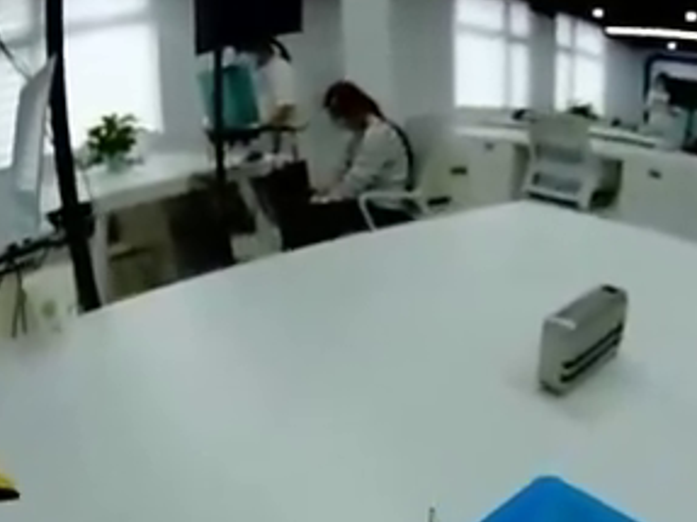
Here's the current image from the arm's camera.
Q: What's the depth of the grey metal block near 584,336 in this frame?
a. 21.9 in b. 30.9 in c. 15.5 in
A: c
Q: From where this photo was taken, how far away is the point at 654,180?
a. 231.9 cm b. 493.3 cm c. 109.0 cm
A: a
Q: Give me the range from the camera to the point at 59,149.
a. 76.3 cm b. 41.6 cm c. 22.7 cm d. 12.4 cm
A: a
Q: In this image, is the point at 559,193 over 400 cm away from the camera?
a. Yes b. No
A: b
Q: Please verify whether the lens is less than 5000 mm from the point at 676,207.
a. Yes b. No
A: a
